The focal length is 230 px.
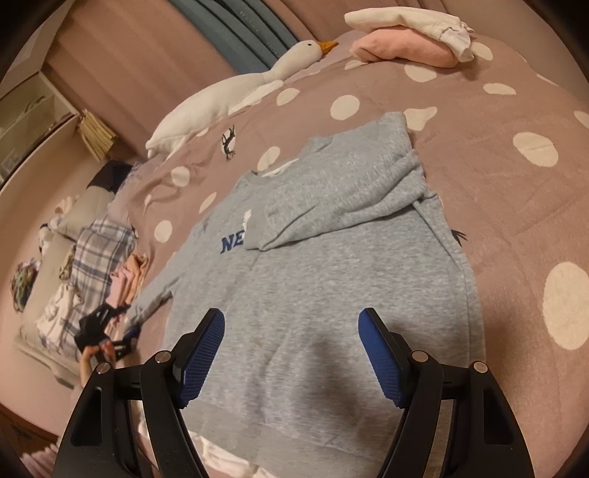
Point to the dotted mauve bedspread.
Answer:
(497,110)

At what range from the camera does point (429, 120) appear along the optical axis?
0.242 m

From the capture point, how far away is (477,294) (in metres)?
0.120

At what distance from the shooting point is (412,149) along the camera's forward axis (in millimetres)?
203

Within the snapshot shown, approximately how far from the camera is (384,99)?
33.3cm

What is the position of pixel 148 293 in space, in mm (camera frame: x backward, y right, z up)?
(-457, -348, -100)

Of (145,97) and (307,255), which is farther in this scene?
(145,97)

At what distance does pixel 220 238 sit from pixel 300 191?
6.95 inches

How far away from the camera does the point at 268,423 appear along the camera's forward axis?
150mm

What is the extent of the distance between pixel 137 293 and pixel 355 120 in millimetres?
703

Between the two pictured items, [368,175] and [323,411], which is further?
[368,175]

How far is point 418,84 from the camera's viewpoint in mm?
301

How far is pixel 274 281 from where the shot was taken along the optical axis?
9.95 inches

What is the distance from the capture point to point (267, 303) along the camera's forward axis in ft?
0.787

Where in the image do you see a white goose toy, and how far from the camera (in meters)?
(236, 92), 0.628 meters

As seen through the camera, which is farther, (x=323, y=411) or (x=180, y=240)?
(x=180, y=240)

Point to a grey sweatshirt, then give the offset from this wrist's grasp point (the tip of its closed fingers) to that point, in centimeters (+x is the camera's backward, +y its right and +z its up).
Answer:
(331, 265), offset (-8.8, 3.6, 2.4)

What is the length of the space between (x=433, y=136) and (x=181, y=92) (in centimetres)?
143.6

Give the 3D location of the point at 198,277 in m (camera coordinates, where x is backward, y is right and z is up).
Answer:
(-0.356, -0.160, -0.042)

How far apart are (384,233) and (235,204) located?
30.7cm
